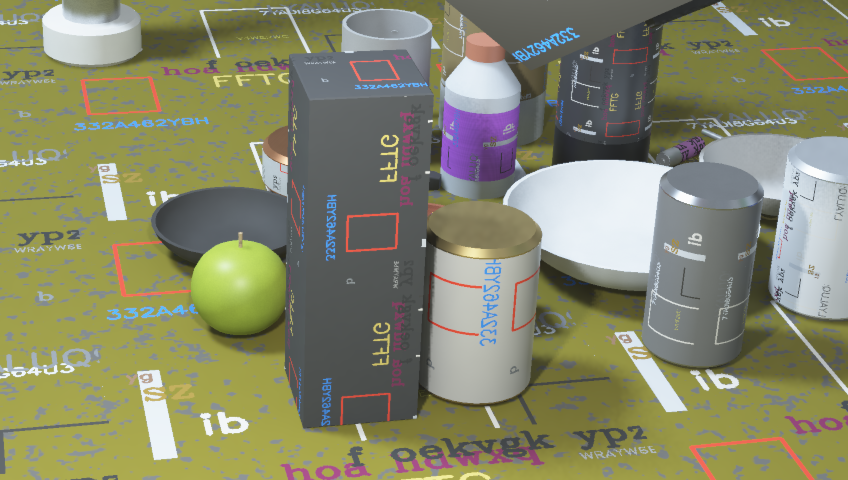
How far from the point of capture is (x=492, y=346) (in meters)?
1.10

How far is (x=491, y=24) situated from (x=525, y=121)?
0.63m

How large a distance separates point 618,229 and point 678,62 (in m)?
0.38

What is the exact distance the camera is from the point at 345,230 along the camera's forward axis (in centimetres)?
103.4

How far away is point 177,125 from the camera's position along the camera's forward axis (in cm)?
148.9

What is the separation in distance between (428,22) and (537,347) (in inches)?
13.59

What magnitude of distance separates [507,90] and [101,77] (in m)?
0.41

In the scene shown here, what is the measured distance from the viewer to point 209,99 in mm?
1541

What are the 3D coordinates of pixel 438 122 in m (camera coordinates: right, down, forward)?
(0.012, -0.099, 1.516)

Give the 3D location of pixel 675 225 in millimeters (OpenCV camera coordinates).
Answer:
(158, -9, 1134)

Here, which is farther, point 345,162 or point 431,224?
point 431,224

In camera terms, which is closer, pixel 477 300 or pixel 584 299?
pixel 477 300

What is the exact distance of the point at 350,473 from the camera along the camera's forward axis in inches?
41.30

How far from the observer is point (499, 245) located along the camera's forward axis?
1076 millimetres

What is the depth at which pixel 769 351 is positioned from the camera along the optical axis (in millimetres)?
1200

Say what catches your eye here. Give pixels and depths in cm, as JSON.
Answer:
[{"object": "can", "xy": [479, 302], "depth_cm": 108.3}]

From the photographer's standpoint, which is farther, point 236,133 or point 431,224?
point 236,133

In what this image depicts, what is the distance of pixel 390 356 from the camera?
1079 mm
